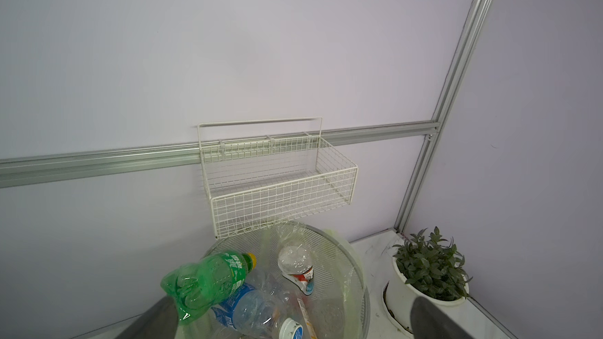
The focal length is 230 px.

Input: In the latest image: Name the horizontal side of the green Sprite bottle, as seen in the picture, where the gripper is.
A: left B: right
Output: B
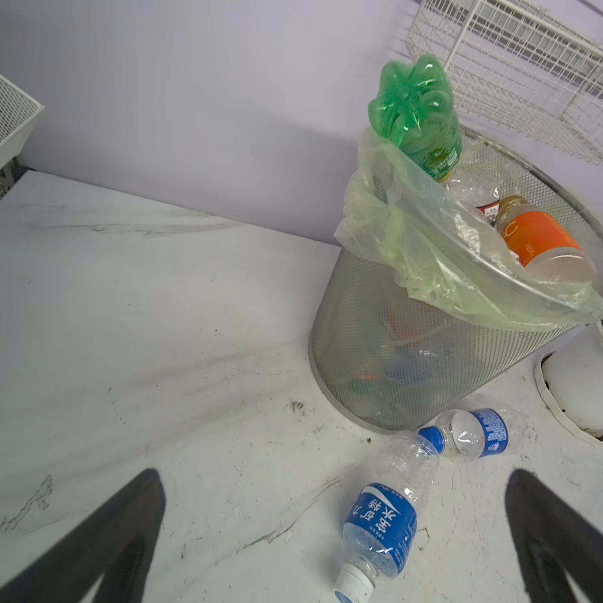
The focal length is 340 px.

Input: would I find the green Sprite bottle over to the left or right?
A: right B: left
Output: A
